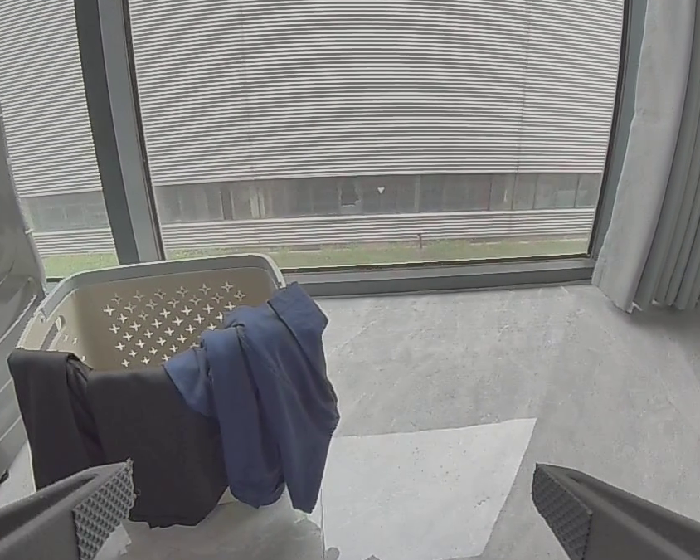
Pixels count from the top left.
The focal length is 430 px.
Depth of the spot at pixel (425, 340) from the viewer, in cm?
Estimated at 109.4 cm.
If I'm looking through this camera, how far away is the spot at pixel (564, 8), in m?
1.021 m or so.
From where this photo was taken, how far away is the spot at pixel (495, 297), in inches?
Roughly 50.4 in from the viewpoint.
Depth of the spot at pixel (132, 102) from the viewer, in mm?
About 999 mm from the camera.
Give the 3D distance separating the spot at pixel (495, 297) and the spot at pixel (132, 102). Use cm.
Close to 117.6 cm.
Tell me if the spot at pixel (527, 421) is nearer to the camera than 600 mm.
No
